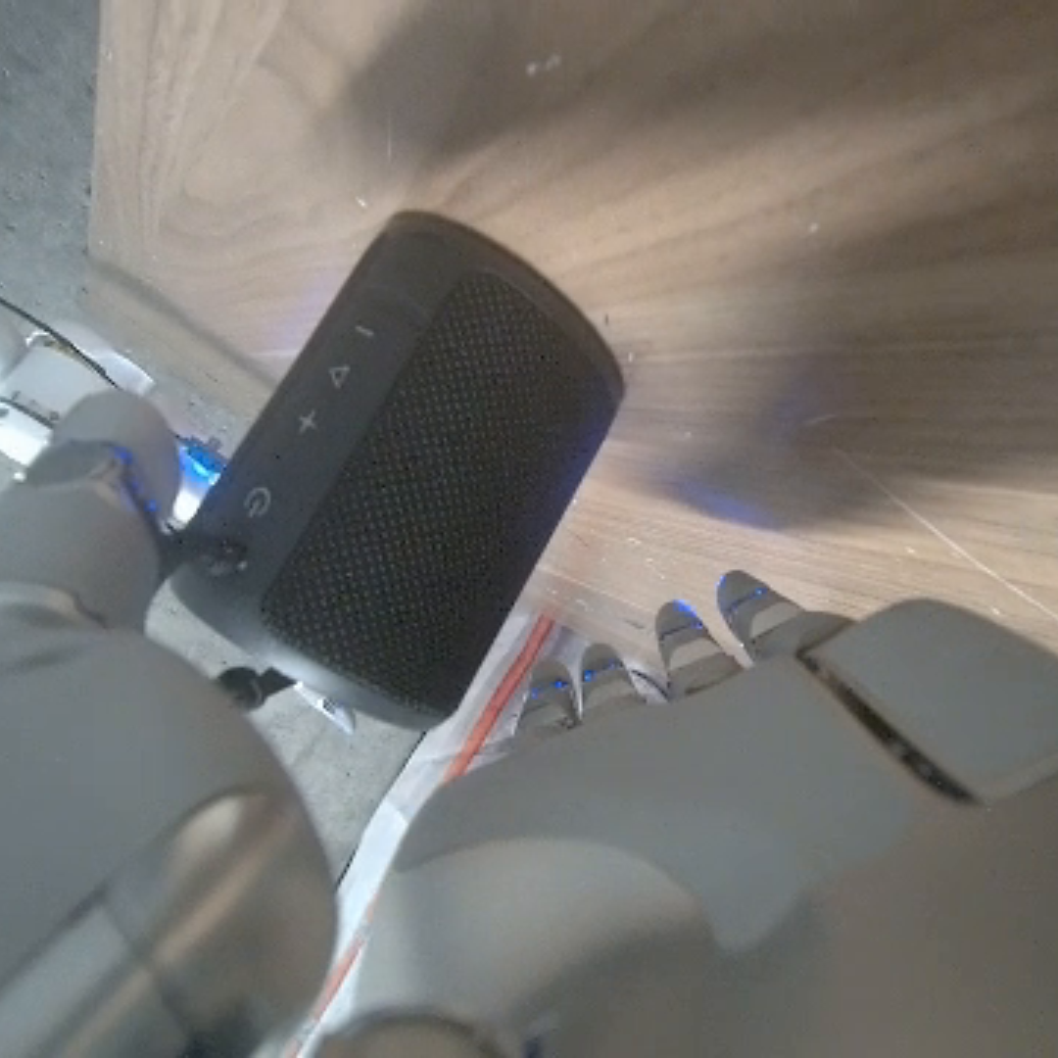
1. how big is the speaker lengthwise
I'd say 0.10 m.
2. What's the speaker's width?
That'd be about 0.07 m.
